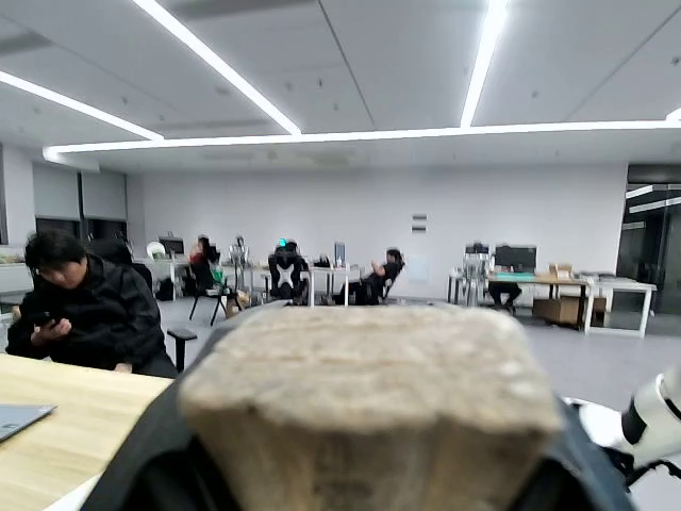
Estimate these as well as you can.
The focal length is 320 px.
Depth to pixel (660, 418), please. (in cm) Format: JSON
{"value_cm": 32.5}
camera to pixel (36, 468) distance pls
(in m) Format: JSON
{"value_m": 0.505}
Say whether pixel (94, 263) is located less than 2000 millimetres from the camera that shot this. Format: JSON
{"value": true}
